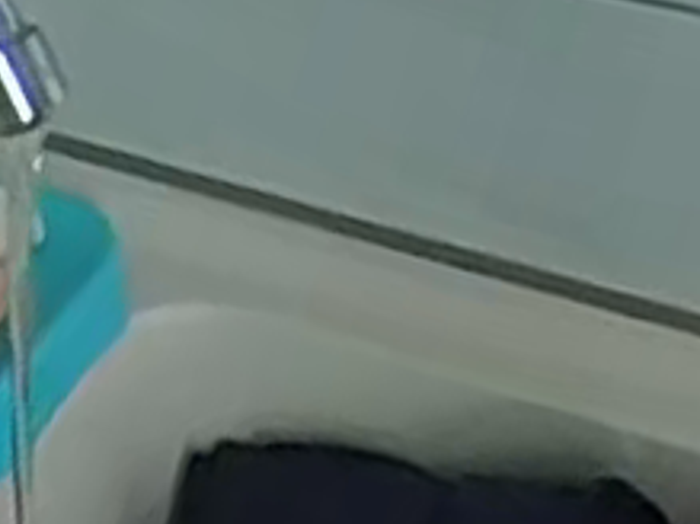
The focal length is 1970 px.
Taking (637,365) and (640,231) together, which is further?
(640,231)

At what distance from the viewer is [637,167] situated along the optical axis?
820 mm

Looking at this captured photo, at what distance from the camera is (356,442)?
793 mm

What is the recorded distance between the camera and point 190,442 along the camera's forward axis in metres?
0.822

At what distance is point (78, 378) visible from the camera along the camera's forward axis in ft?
2.694

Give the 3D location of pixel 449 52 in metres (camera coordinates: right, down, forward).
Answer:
(0.039, -0.083, 0.778)

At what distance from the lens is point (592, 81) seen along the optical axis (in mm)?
768

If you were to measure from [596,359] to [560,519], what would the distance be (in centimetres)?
7.1

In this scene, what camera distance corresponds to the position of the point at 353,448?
79.3 centimetres

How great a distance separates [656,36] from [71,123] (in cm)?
30.7

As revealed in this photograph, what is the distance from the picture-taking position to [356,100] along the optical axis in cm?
83.2

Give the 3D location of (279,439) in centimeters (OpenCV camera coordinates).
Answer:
(-2.9, 7.3, 80.6)

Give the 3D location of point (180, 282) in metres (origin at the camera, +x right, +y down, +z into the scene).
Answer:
(-0.072, 0.009, 0.839)

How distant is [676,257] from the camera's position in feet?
2.852

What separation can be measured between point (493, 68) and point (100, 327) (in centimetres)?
19.3

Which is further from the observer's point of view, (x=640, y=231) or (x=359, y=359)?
(x=640, y=231)

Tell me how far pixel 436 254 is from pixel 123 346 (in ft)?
0.440

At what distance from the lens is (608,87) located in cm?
76.9

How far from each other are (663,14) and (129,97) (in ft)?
0.939

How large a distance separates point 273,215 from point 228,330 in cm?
5.9
